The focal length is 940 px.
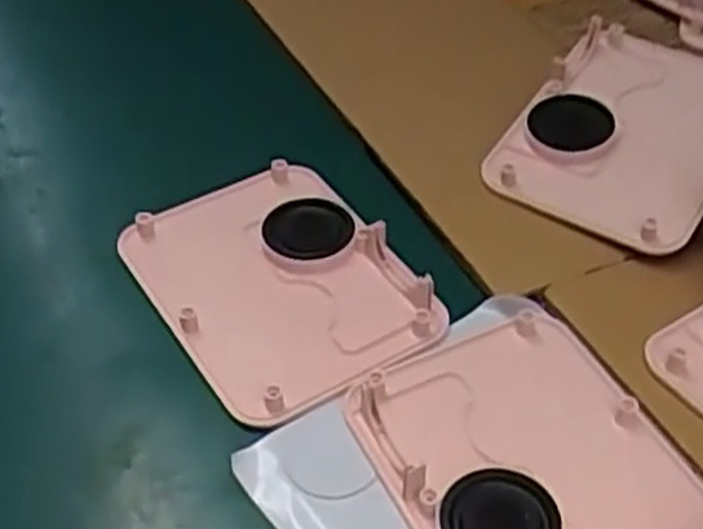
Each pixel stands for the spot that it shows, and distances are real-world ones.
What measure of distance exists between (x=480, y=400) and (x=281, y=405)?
74 millimetres

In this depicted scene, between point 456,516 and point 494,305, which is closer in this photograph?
point 456,516

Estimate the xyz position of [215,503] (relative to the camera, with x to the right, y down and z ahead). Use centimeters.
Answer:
(-4.7, 8.2, 32.1)

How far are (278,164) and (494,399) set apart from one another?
0.148m

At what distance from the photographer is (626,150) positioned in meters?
0.436

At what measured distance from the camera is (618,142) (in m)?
0.435

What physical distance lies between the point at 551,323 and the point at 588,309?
0.020 meters

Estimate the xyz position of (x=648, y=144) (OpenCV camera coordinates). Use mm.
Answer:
(138, -56, 440)

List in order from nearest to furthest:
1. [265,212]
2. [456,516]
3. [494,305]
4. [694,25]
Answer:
[456,516] → [494,305] → [265,212] → [694,25]

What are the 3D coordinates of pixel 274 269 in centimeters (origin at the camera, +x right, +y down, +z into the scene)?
(-3.2, 0.2, 39.4)

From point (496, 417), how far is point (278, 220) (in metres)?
0.134

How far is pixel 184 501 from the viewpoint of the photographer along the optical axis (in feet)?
1.055

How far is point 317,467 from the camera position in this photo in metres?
0.332

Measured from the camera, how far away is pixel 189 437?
34.0cm

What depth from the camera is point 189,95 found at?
596 millimetres

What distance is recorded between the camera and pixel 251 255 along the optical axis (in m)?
0.402

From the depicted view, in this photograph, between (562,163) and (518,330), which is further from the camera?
(562,163)

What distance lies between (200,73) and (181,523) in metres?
0.316

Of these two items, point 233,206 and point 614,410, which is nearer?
point 614,410

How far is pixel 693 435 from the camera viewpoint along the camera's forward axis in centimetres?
33.7

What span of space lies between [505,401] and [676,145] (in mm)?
176

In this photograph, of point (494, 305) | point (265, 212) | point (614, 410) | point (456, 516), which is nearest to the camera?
point (456, 516)

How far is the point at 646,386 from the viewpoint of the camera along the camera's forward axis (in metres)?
0.346
